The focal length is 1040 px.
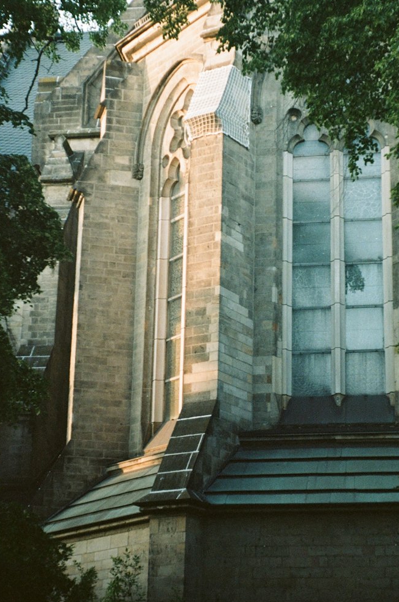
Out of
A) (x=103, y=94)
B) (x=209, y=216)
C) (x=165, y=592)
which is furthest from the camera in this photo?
(x=103, y=94)

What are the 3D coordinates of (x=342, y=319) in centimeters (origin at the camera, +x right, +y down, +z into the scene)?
(212, 28, 1557)

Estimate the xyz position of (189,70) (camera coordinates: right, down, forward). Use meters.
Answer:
(-0.16, -3.89, 17.65)

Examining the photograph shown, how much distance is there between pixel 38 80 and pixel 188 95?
821cm

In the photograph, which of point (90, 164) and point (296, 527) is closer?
point (296, 527)

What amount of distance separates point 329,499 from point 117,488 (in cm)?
345

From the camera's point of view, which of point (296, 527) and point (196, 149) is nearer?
point (296, 527)

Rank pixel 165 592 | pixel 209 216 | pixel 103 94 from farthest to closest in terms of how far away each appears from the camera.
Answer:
1. pixel 103 94
2. pixel 209 216
3. pixel 165 592

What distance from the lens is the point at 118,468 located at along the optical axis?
16.3 metres

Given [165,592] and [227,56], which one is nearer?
[165,592]

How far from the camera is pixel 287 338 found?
51.3 ft

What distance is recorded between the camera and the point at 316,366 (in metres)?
15.6

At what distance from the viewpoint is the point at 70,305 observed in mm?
18766

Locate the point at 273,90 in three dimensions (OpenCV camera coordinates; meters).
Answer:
(1.17, -3.35, 16.61)

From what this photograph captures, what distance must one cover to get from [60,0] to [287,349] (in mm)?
5954

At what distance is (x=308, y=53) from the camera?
12.4m

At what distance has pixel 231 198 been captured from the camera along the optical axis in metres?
15.7

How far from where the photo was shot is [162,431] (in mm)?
16214

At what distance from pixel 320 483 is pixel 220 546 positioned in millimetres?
1587

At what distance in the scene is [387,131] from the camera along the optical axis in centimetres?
1622

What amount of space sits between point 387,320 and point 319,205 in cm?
220

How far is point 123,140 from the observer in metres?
18.2

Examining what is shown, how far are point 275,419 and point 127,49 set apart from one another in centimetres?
743
